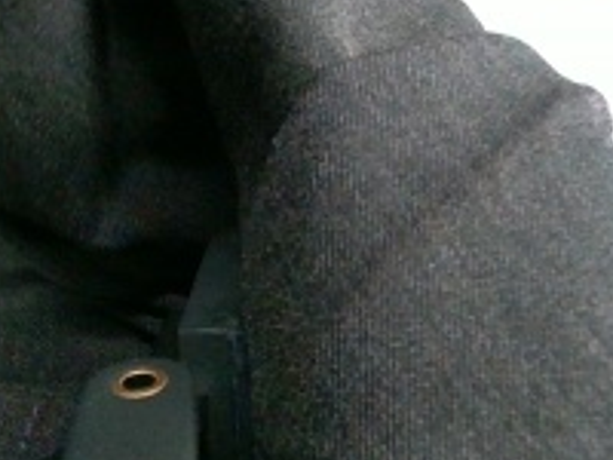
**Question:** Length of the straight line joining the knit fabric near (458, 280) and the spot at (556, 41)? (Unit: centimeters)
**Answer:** 42.2 centimetres

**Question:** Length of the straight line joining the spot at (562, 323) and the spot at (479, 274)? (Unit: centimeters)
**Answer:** 0.9 centimetres

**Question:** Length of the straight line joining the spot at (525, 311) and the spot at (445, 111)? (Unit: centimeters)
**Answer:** 2.3 centimetres

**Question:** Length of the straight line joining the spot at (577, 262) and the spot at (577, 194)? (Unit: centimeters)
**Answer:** 0.7 centimetres

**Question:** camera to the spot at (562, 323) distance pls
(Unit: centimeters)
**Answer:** 6.3 centimetres

